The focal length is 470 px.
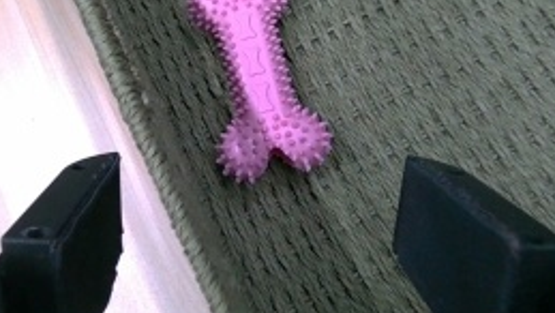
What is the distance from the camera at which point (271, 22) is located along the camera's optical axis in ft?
0.83

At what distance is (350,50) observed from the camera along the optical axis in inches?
10.82

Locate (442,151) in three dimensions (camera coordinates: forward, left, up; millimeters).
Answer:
(263, -87, 3)

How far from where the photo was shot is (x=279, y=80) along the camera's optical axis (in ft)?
0.79

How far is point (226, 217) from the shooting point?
0.25 metres

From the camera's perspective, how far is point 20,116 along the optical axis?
270mm

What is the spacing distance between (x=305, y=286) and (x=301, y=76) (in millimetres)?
116

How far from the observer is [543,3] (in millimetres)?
280

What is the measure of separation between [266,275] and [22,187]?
6.04 inches

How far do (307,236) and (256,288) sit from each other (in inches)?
1.51

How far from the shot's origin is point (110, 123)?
0.883 feet

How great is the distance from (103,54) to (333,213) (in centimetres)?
15.2

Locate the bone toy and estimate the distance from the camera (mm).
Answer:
[258,88], 238 mm

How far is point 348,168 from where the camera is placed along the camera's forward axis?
0.26 meters

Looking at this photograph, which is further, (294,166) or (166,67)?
(166,67)

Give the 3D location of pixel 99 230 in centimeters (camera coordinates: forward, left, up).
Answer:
(8.2, 3.3, -1.4)

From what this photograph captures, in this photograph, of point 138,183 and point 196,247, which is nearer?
point 196,247

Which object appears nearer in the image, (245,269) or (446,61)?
(245,269)
